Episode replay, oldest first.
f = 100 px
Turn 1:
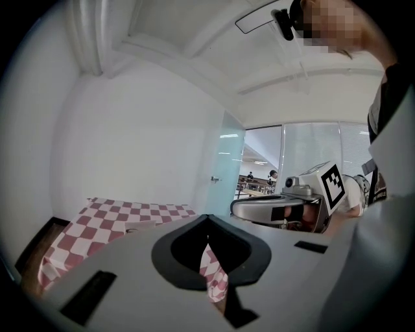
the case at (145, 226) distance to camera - 0.39 meters
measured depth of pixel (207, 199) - 1.75 meters
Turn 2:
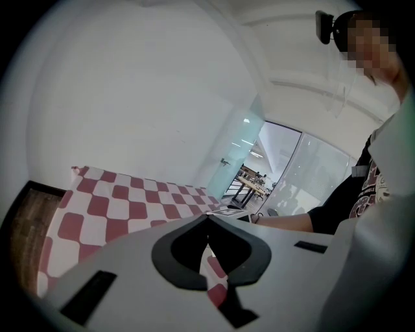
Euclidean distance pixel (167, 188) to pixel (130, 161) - 0.68 meters
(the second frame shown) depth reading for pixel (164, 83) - 0.71 meters
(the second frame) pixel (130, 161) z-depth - 0.86 meters
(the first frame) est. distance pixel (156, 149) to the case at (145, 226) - 1.06 meters
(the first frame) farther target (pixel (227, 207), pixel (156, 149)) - pixel (227, 207)
